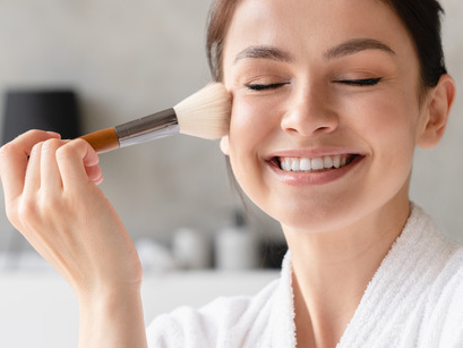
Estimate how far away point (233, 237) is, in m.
2.295
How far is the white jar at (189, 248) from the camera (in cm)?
237.1
